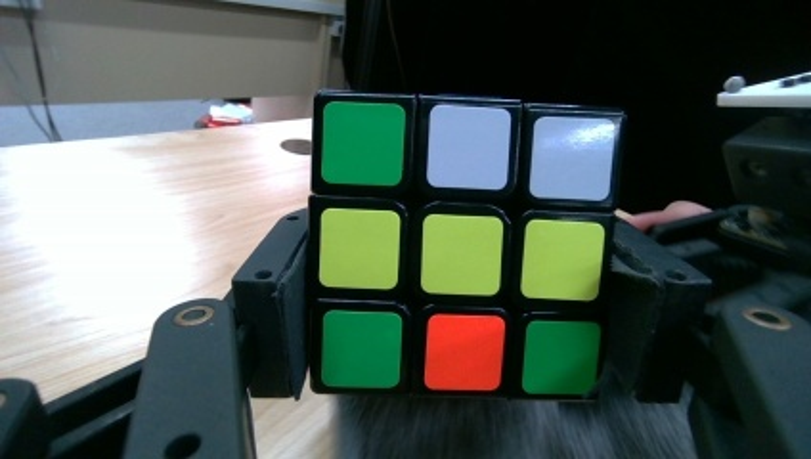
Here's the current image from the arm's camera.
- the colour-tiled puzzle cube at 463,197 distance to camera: 8 centimeters
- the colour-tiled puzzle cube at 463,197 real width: 6 centimeters
